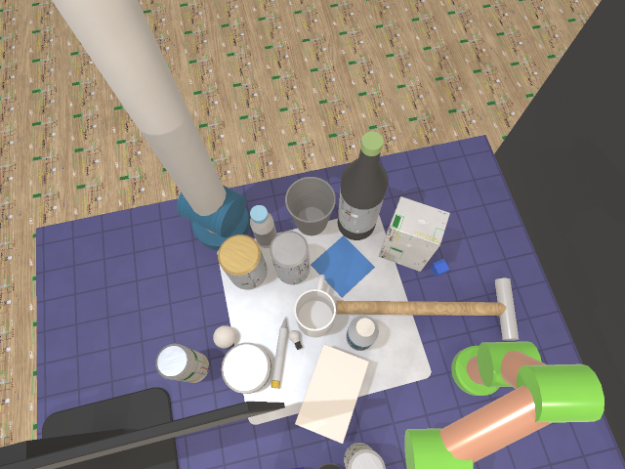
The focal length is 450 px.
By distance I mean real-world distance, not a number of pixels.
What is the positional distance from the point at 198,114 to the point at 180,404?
1.367 m

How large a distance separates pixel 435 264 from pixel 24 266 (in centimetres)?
152.1

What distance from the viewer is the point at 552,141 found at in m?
0.868

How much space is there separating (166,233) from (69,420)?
0.370 metres

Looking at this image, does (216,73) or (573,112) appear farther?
(216,73)

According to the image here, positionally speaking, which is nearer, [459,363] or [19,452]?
[19,452]

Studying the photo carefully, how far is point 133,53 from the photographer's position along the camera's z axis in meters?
0.425

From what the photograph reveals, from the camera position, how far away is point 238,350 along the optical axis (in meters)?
0.784

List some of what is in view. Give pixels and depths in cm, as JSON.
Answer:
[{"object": "box", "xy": [414, 234], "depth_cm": 72.7}, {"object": "cup", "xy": [311, 204], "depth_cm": 90.4}, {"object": "bottle", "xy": [361, 332], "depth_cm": 71.9}]

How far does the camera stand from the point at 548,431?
0.764 m

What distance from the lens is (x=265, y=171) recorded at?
1.773 metres

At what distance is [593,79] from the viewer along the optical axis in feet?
2.398

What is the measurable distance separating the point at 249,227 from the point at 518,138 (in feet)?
2.016

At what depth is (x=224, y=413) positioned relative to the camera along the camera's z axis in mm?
357

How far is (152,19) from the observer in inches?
81.21

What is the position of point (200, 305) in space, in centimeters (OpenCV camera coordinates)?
(-21.2, 13.4, 85.1)

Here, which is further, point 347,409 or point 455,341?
point 455,341

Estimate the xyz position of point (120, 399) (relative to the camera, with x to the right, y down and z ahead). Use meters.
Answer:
(-0.336, 0.288, 0.785)
